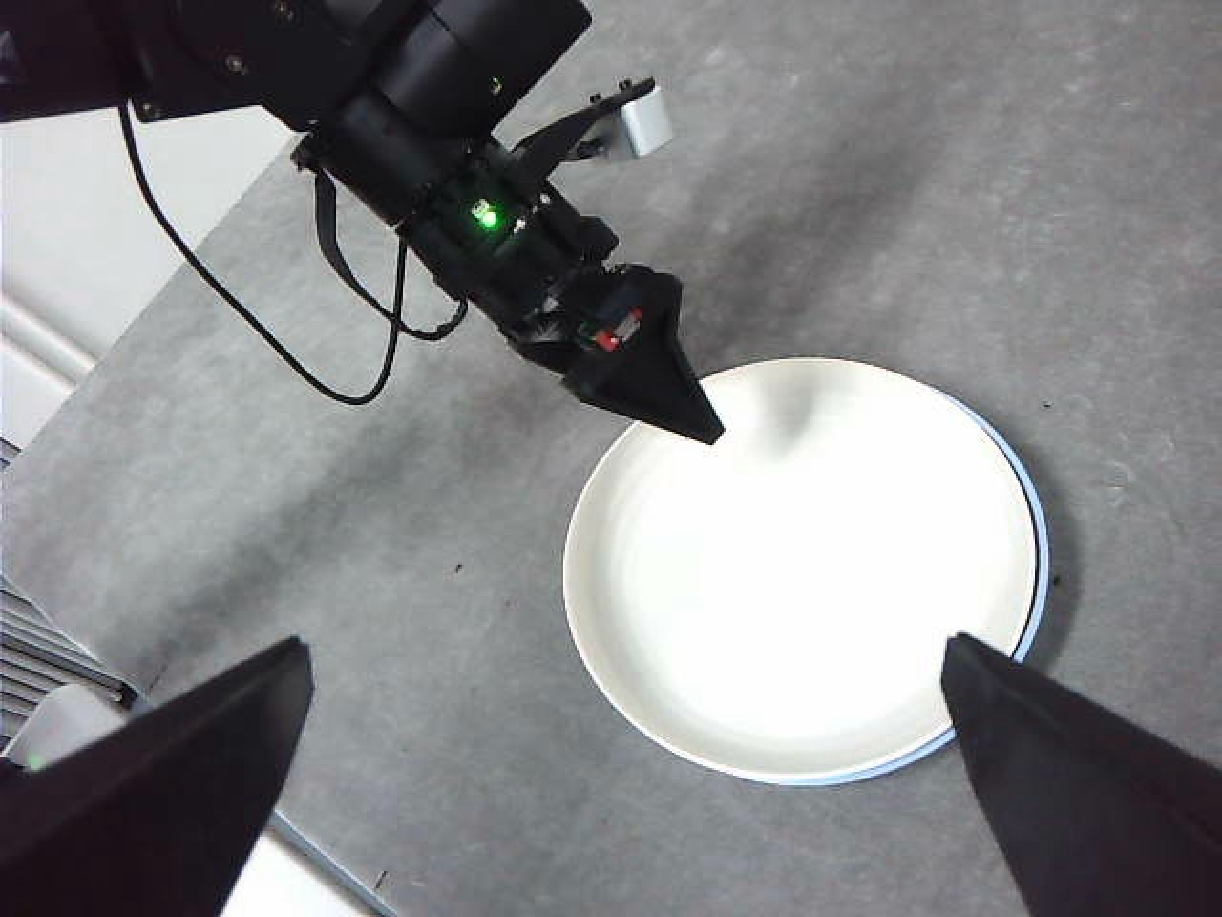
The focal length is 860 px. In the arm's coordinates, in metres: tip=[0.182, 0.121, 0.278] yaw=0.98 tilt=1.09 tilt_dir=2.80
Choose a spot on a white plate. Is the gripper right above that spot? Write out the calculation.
White plate: pixel (802, 575)
Going straight down, the gripper lands: below the image
Offset right in the image ≈ -0.023 m
Offset up in the image ≈ 0.148 m
Image right, in the arm's axes = (cos(yaw), sin(yaw)) = (cos(0.98), sin(0.98)) = (0.557, 0.830)
Image up, in the arm's axes = (-sin(yaw), cos(yaw)) = (-0.830, 0.557)
Move = offset right * image right + offset up * image up = -0.023 * (0.557, 0.830) + 0.148 * (-0.830, 0.557) = (-0.136, 0.063) m
New position = tip + move = (0.182, 0.121) + (-0.136, 0.063) = (0.046, 0.184) m
Distance to move = sqrt((-0.136)^2 + 0.063^2) = 0.150 m
Lined up (within 0.02 m)? 0.150 >= 0.02, so no
